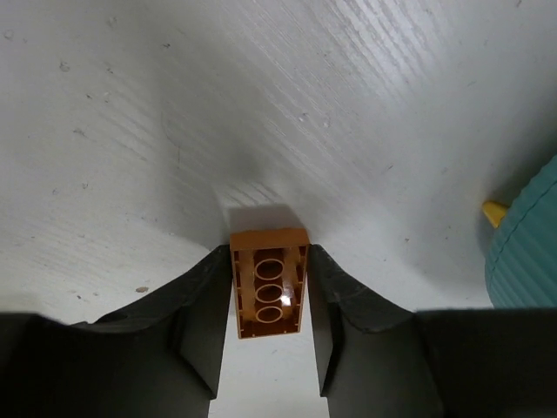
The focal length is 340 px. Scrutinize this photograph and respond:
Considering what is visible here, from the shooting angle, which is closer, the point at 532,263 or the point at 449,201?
the point at 532,263

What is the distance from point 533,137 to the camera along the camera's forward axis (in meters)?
0.135

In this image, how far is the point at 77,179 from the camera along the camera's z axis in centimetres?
11.9

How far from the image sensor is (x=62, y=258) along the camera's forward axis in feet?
0.460

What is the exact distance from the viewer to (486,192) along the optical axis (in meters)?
0.151

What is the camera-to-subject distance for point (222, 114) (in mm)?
112

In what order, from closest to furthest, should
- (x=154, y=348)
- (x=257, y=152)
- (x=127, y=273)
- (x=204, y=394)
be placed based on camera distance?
(x=154, y=348), (x=204, y=394), (x=257, y=152), (x=127, y=273)

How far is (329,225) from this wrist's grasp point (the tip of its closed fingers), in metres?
0.029

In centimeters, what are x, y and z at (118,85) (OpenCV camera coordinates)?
(-4.9, -3.9, 10.2)

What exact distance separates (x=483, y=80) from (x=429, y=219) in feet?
0.206

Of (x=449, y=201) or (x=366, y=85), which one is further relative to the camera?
(x=449, y=201)

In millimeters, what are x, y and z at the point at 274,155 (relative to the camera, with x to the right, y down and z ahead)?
(-2, -21, 124)

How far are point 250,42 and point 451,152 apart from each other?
0.290ft

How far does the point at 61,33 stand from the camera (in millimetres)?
92

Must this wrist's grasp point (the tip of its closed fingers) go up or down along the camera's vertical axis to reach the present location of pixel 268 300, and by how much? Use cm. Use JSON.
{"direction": "down", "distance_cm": 2.3}

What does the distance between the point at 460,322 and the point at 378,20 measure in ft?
0.318

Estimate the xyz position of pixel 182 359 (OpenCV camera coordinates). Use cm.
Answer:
(-2.2, 3.2, 7.6)

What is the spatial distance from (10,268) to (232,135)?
0.110 m

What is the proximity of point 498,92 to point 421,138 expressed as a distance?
30mm

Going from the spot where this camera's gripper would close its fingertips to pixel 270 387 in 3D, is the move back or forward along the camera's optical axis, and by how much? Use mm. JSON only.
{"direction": "forward", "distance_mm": 89}

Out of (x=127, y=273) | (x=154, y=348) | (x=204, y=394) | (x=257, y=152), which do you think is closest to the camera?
(x=154, y=348)

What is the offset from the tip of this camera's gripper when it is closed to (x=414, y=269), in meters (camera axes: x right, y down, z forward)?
(0.076, 0.013, 0.029)

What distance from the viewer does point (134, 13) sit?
0.299ft

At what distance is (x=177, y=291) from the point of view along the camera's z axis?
0.302 feet

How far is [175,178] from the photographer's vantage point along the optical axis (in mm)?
124

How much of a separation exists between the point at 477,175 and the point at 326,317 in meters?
0.106
